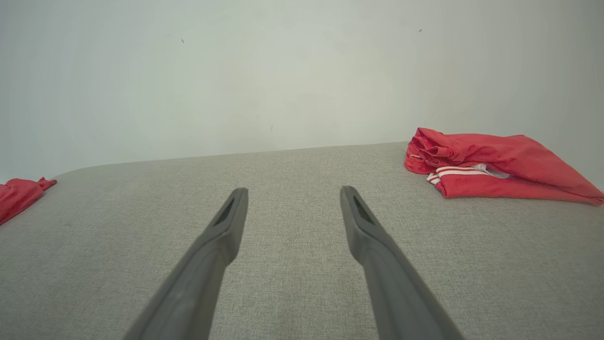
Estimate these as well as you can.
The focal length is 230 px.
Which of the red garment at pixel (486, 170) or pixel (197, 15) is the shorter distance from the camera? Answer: red garment at pixel (486, 170)
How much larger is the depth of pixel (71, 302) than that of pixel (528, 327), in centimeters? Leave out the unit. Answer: 6
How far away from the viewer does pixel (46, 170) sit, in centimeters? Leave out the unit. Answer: 80
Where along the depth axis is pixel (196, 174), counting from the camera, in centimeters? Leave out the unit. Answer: 41
